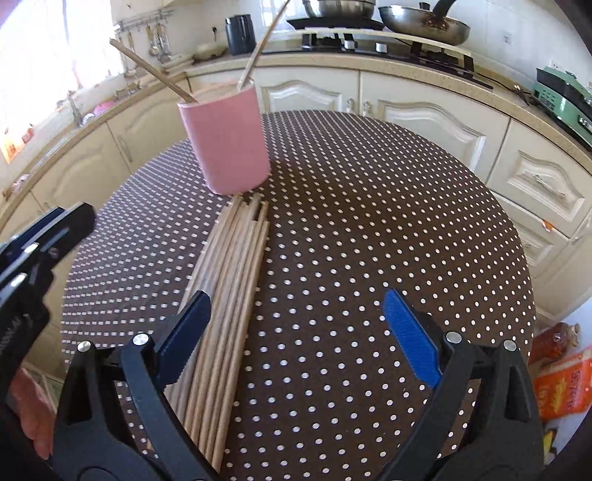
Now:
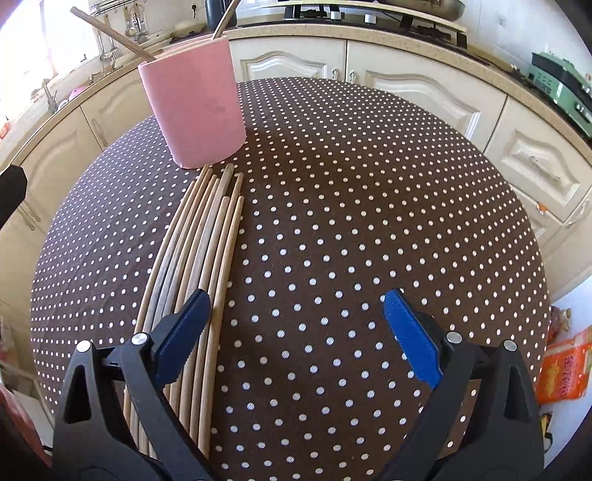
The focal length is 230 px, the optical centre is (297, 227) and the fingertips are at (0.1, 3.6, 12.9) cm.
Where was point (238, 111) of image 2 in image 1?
[263, 146]
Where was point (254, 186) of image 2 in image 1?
[277, 212]
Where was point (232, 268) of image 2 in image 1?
[259, 277]
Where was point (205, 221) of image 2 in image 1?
[236, 240]
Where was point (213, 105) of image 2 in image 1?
[244, 143]
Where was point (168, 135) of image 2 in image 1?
[205, 167]
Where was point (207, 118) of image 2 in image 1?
[239, 154]
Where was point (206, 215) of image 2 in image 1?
[237, 235]
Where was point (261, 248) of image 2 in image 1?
[283, 263]
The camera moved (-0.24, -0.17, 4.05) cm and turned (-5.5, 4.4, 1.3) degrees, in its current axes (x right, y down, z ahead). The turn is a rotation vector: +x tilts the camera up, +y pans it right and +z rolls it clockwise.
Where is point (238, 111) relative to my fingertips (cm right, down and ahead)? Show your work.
In image 1: (263, 146)
Lens distortion: too large to triangulate
Depth by eye ~ 18.7 cm
Right of the camera ~ -5.5 cm
Down from the camera ~ -10.7 cm
From the fingertips = (right, down, depth) - fingertips = (-5.5, -10.7, 18.7) - (0.1, 3.6, 12.9) = (-5.6, -14.3, 5.8) cm
Between the fingers? no
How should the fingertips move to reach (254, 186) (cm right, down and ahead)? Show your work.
In image 1: (277, 212)
Lens distortion: small
With the camera's turn undone = (277, 212) rotated by (5.5, -4.4, -1.3) degrees = (258, 190)
Parallax in x = 258 - 254 = 4 px, too small to triangulate
Depth by eye ~ 17.5 cm
Right of the camera ~ -3.4 cm
Down from the camera ~ -3.3 cm
From the fingertips = (right, down, depth) - fingertips = (-3.4, -3.3, 17.5) - (0.1, 3.6, 12.9) = (-3.5, -6.9, 4.6) cm
Between the fingers? no
